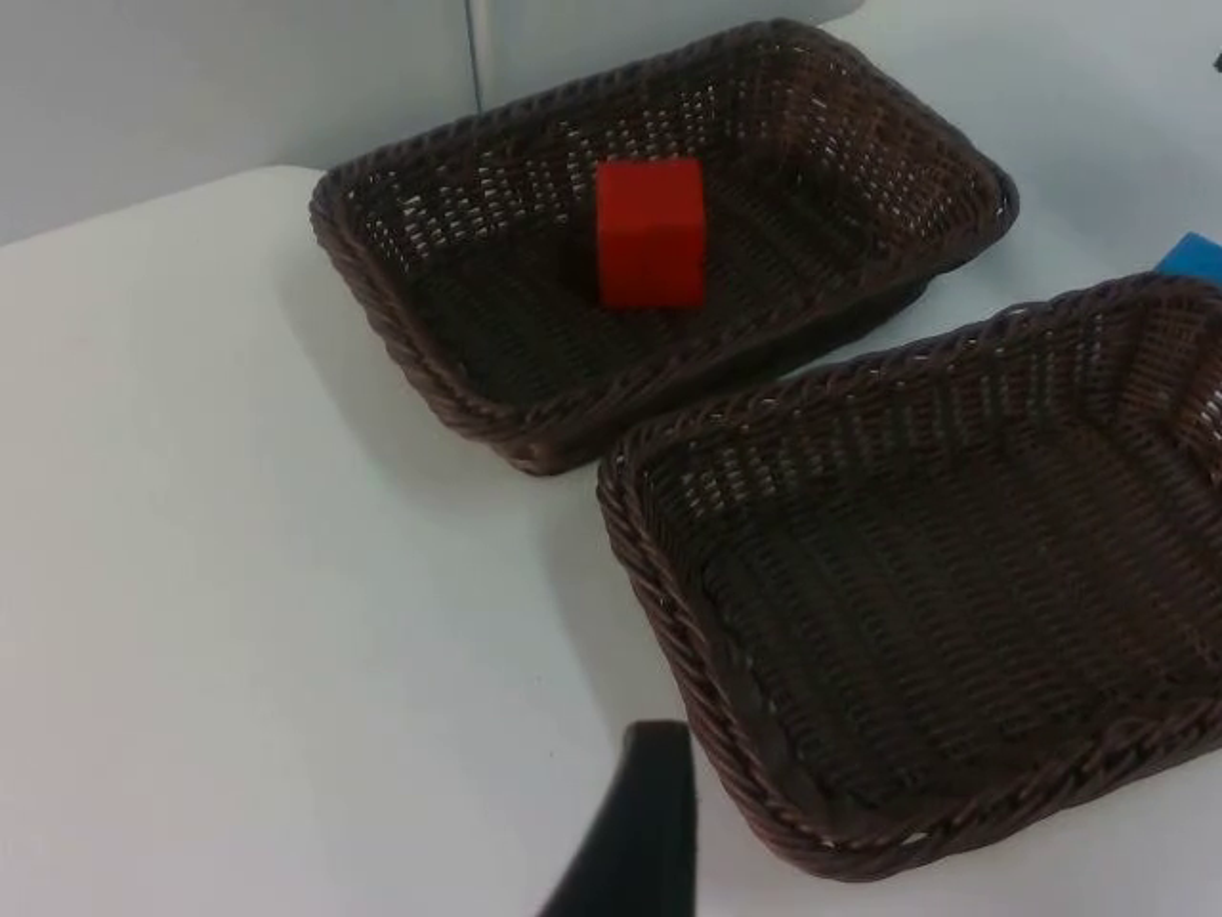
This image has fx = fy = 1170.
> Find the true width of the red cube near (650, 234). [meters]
0.049 meters.
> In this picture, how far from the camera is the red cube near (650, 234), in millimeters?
525 millimeters.
